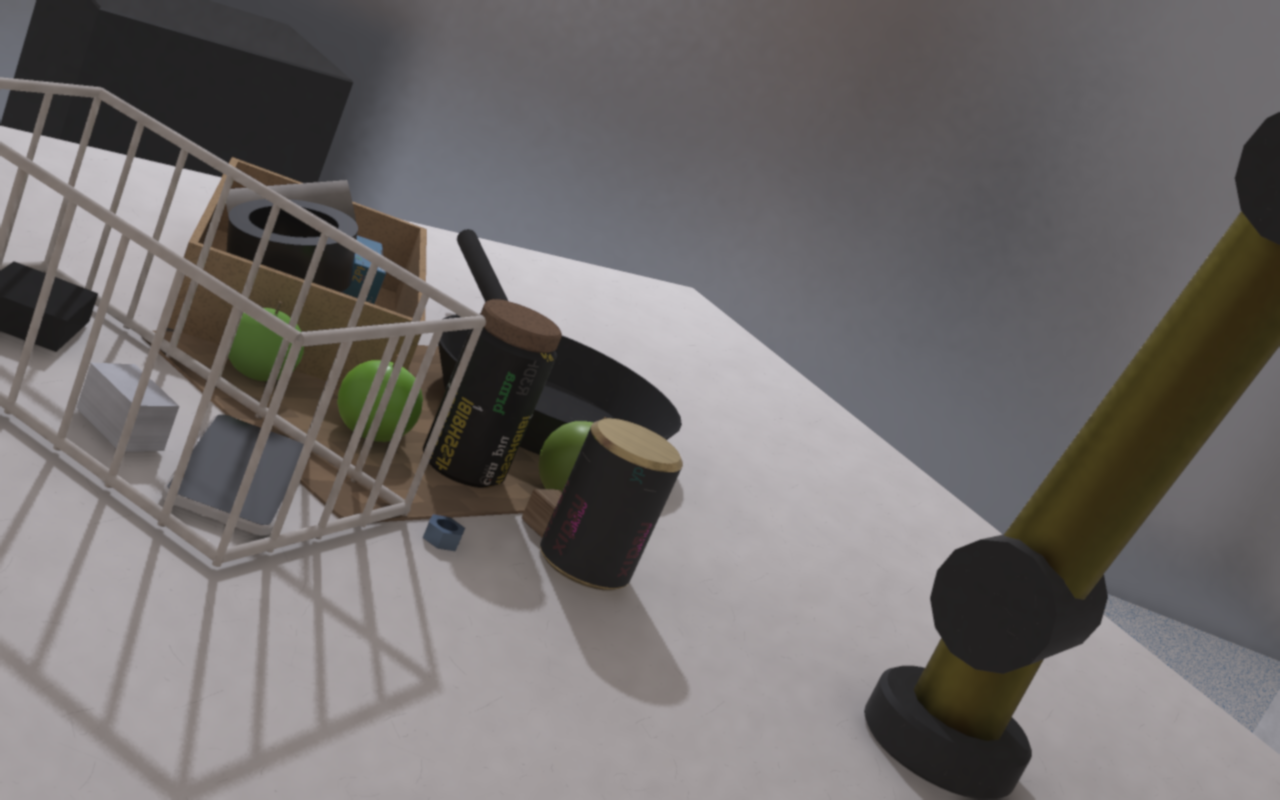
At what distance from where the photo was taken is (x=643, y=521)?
1174 mm

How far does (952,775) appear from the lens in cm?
111.2

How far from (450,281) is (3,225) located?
2.434 feet

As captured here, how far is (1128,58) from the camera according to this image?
12.680 feet

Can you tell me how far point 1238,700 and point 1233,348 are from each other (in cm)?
324.0

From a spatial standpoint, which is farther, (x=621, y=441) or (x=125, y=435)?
(x=621, y=441)

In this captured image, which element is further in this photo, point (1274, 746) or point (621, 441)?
point (1274, 746)

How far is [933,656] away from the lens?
1.154m

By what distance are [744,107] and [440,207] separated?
78.4cm

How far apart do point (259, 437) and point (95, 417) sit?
0.195 m

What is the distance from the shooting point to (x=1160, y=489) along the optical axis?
1066 millimetres

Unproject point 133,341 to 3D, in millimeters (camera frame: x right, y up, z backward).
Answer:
(-398, 46, -1261)

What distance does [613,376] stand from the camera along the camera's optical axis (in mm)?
1559

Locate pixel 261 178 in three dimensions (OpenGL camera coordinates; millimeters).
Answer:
(-369, 216, -1565)

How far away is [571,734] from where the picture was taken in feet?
3.231

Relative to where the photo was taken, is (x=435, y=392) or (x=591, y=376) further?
(x=591, y=376)

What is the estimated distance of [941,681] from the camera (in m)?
1.135
